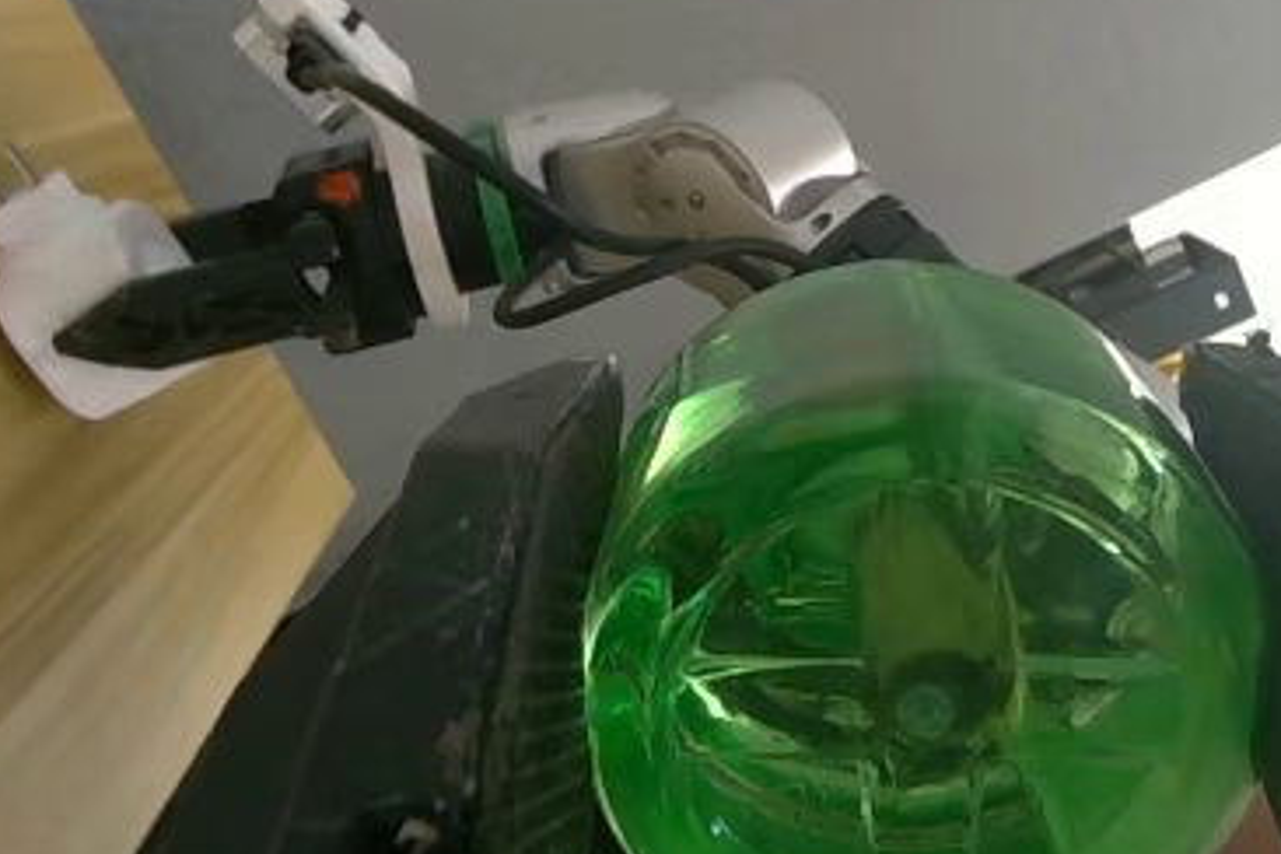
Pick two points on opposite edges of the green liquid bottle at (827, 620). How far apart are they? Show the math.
Real size ~ 3.9 cm
Endpoints: (589, 603), (1256, 651)
Size in pixels = sqrt((1256 - 589)**2 + (651 - 603)**2) = 669 px
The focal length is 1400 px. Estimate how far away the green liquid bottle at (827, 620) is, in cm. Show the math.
Distance from the camera = focal length * real size / size in pixels = 1400 * 3.9 / 669 = 8.2 cm
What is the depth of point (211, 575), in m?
0.505
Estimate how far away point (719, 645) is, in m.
0.083
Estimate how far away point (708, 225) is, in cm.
39.8
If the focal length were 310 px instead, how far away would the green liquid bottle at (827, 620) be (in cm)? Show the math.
Distance from the camera = focal length * real size / size in pixels = 310 * 3.9 / 669 = 1.8 cm
